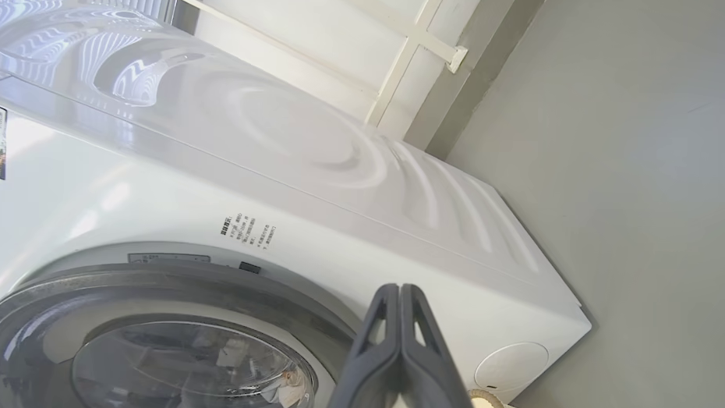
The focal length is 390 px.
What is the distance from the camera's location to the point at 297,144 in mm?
475

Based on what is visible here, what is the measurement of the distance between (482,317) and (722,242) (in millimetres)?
272

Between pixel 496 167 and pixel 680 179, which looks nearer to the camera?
pixel 680 179

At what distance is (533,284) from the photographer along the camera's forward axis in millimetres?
472

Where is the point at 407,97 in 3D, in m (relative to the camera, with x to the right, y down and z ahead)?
(0.130, -0.305, 1.110)

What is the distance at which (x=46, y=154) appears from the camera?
1.031 ft

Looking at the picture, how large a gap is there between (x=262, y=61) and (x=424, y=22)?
42.9 centimetres

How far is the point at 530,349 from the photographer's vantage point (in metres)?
0.469

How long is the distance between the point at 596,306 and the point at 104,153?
0.585m

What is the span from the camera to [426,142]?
41.20 inches

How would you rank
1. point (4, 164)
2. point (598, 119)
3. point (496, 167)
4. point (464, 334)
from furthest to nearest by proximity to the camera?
point (496, 167) → point (598, 119) → point (464, 334) → point (4, 164)

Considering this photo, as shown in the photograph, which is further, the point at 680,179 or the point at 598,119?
the point at 598,119

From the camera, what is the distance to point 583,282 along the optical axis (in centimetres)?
52.5

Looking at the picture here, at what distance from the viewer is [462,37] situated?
42.22 inches

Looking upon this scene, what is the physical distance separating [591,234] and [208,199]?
52.6 cm

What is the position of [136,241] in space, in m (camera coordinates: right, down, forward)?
(-0.210, 0.035, 0.361)

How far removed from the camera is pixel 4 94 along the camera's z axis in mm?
305

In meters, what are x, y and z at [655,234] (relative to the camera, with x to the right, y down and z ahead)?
(0.374, 0.038, 0.454)

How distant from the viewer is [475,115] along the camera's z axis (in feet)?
3.352

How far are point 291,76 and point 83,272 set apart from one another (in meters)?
0.816

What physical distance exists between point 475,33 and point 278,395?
972mm

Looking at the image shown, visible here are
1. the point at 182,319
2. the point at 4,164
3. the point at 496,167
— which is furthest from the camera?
the point at 496,167

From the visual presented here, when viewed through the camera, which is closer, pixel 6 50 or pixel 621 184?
pixel 6 50
